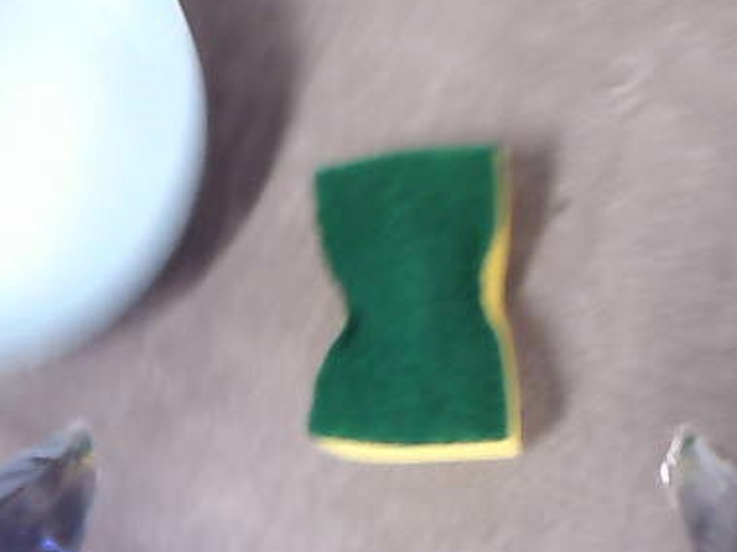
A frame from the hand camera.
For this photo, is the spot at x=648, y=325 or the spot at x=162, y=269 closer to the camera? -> The spot at x=648, y=325.
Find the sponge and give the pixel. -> x=417, y=304
